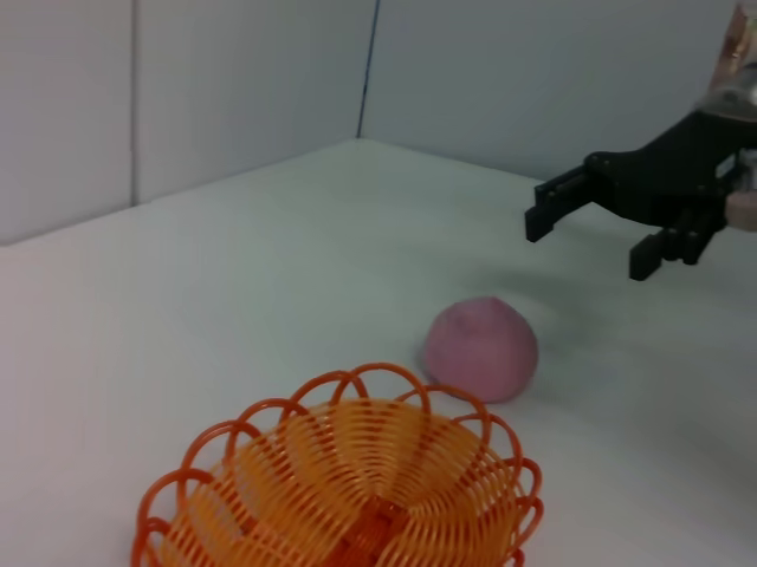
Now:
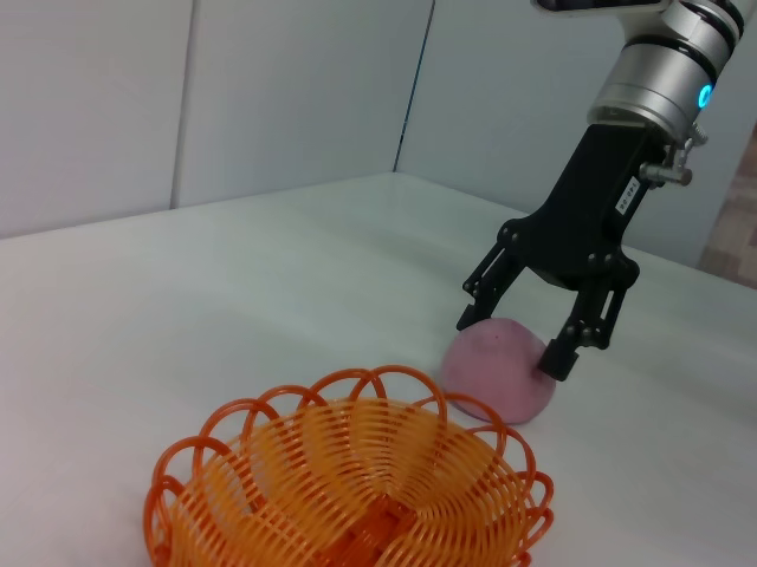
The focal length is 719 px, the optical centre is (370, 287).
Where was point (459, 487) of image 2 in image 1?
[448, 478]
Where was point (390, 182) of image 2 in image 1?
[356, 150]
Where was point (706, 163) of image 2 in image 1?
[670, 101]
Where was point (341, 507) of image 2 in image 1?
[333, 515]
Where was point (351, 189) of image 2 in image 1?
[316, 162]
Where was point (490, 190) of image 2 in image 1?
[457, 148]
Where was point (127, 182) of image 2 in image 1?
[82, 186]
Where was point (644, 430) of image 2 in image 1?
[627, 390]
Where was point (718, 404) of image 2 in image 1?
[698, 353]
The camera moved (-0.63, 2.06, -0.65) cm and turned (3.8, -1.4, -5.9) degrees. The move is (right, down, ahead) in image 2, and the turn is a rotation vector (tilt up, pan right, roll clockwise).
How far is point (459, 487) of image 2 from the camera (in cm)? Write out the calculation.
In image 1: (448, 478)
Lens distortion: small
With the camera's turn undone = (448, 478) rotated by (-3.8, 1.4, 5.9) degrees = (445, 539)
Shift in y = 539 - 487 = 52 px
Pixels from centre = 539 - 287 = 252 px
Depth = (focal length * move down - pixels from centre * move ahead) / shift = (719 * 2.06 - 252 * (-0.65)) / 52 = (1481.14 - (-163.8)) / 52 = 1644.94 / 52 = 31.6 cm
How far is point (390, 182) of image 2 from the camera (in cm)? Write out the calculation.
In image 1: (356, 150)
Lens distortion: small
With the camera's turn undone = (356, 150) rotated by (-3.8, 1.4, 5.9) degrees = (385, 199)
Shift in y = 199 - 182 = 17 px
Pixels from centre = 199 - 287 = -88 px
Depth = (focal length * move down - pixels from centre * move ahead) / shift = (719 * 2.06 - (-88) * (-0.65)) / 17 = (1481.14 - 57.2) / 17 = 1423.94 / 17 = 83.8 cm
